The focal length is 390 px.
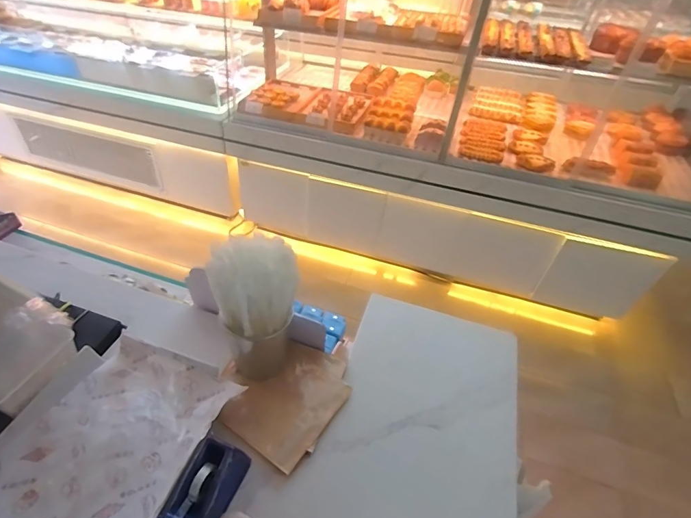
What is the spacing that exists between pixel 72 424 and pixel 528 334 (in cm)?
205.8

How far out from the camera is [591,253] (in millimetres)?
1838

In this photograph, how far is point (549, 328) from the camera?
2.13m

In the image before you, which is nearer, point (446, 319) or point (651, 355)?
point (446, 319)

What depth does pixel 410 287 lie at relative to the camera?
7.287ft

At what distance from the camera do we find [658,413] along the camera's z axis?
1.76 meters

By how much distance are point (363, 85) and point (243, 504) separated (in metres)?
2.15

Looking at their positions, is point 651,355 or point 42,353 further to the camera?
point 651,355

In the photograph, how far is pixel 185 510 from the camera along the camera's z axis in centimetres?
46.4

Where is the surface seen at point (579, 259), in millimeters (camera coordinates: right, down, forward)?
(1047, 2, 1870)

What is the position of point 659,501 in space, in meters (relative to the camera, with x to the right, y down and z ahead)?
(1.095, 0.851, 1.453)

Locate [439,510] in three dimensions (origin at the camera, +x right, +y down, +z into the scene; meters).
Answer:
(0.131, 0.355, 0.560)

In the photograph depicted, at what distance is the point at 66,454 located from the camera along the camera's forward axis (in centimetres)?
54.7

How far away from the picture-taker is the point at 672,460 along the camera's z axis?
1.53 m

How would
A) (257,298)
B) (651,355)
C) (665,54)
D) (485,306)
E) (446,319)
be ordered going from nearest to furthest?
(257,298) → (446,319) → (665,54) → (651,355) → (485,306)

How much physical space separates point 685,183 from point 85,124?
3.00m

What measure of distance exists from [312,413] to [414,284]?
5.406ft

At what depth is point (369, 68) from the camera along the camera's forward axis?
2301mm

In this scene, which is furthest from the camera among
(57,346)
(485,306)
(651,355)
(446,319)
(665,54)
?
(485,306)

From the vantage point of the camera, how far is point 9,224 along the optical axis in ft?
3.88

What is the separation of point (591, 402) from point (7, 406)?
6.721ft

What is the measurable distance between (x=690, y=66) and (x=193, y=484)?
2050 mm

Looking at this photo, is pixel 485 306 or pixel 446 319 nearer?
pixel 446 319
